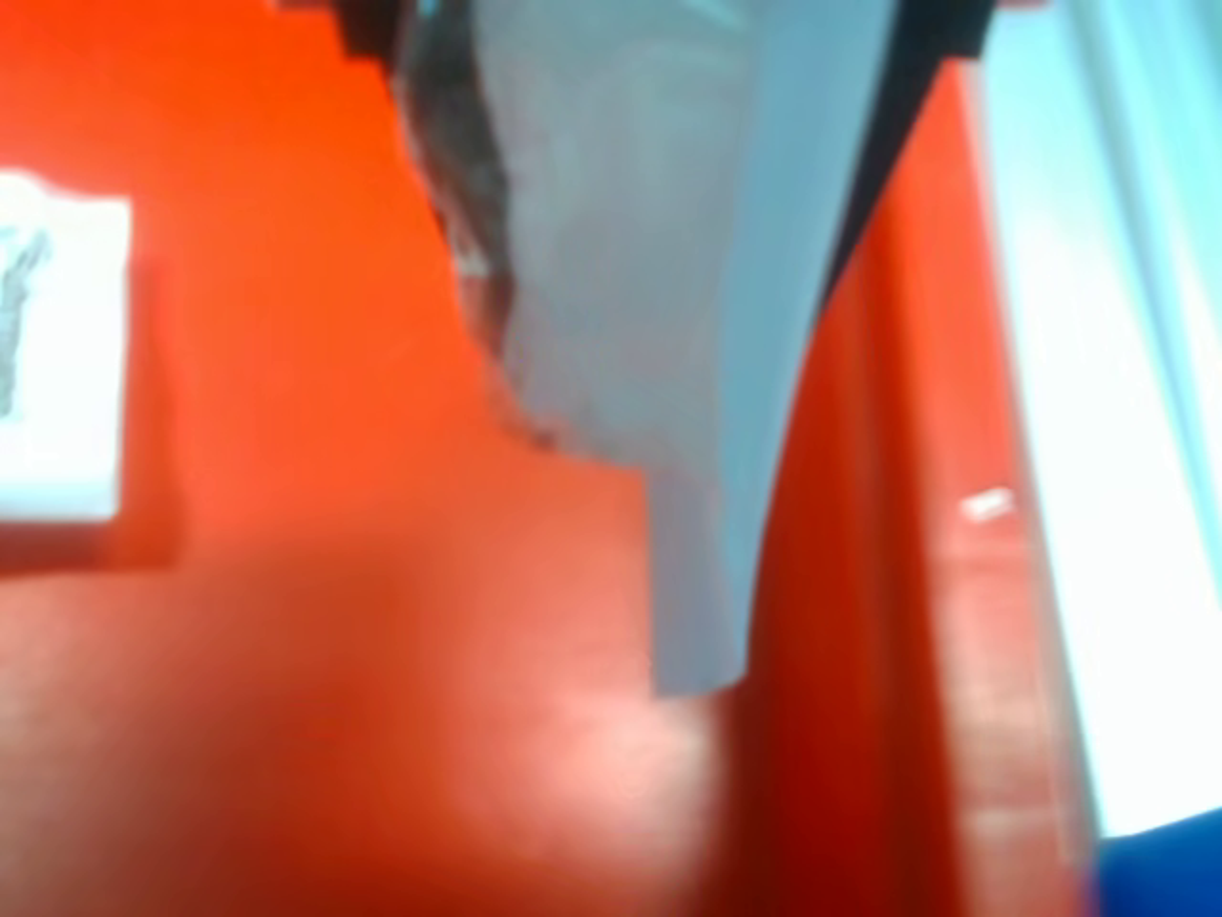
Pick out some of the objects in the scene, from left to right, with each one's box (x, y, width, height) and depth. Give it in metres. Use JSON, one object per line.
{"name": "white box", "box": [0, 172, 132, 351], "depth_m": 0.223}
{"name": "blue object", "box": [1098, 810, 124, 107], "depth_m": 0.200}

